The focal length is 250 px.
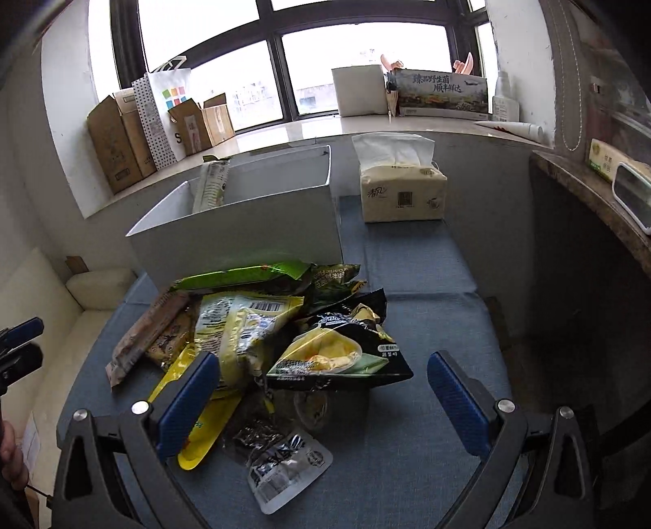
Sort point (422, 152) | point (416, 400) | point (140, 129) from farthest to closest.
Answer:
point (140, 129) > point (422, 152) > point (416, 400)

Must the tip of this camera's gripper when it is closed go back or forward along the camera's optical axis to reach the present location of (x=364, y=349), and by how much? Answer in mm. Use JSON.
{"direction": "forward", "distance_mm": 48}

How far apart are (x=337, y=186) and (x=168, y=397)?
483 millimetres

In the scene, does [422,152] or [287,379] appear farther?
[422,152]

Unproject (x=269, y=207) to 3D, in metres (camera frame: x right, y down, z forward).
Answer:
(-0.052, -0.075, 0.242)

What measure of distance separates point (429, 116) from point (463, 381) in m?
0.767

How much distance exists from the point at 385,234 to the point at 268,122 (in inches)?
33.63

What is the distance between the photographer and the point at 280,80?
29.08 inches

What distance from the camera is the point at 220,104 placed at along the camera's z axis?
2.589 feet

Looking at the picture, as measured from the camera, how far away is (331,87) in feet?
2.534

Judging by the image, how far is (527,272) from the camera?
1.772ft

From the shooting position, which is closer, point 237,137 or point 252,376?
point 252,376

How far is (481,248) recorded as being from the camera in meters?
0.524

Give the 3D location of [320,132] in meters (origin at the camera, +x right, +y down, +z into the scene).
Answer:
(-0.001, -0.322, 0.472)

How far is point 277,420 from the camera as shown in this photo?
0.176 metres

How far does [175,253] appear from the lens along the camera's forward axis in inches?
11.04

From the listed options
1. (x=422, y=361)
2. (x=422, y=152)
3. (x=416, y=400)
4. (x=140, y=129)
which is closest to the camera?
(x=416, y=400)

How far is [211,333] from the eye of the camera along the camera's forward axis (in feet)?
0.654

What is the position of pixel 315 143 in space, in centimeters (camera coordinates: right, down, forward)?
(-1.1, -26.8, 43.1)

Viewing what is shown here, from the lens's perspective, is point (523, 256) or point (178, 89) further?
point (178, 89)

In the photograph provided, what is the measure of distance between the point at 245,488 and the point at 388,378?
14.7 centimetres

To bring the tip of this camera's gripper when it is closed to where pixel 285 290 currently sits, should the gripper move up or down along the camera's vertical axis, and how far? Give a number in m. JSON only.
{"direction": "up", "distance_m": 0.027}

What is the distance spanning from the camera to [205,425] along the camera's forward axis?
6.72 inches

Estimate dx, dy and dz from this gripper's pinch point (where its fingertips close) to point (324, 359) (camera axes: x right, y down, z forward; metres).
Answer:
(0.001, 0.019, 0.043)

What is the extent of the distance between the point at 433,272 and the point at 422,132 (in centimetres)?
29.4

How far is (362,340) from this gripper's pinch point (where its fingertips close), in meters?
0.061

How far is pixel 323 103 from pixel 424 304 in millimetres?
944
